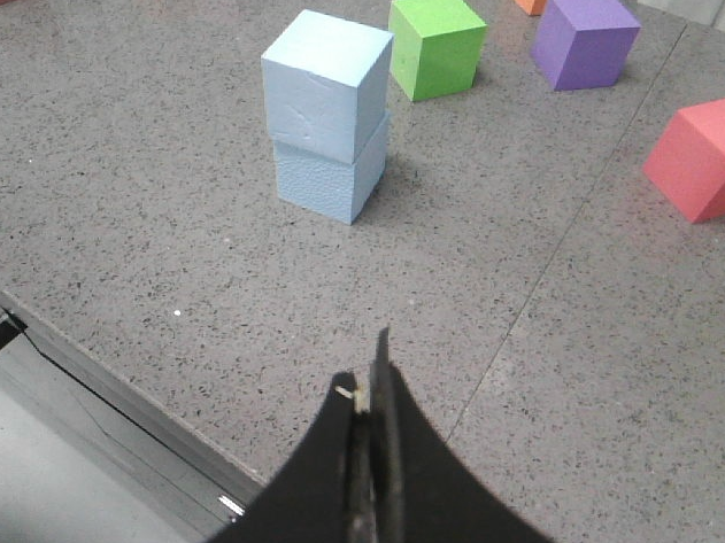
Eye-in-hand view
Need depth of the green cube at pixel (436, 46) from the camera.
~457 millimetres

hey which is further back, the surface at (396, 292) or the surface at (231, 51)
The surface at (231, 51)

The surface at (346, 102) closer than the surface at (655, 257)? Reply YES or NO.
YES

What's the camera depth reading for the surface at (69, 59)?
~496 millimetres

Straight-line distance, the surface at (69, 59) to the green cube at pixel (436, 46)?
~320 millimetres

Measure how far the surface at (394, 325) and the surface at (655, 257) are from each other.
~198 millimetres

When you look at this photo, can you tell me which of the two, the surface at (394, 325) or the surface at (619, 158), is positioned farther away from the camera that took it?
The surface at (619, 158)

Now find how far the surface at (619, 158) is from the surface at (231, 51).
~355 millimetres

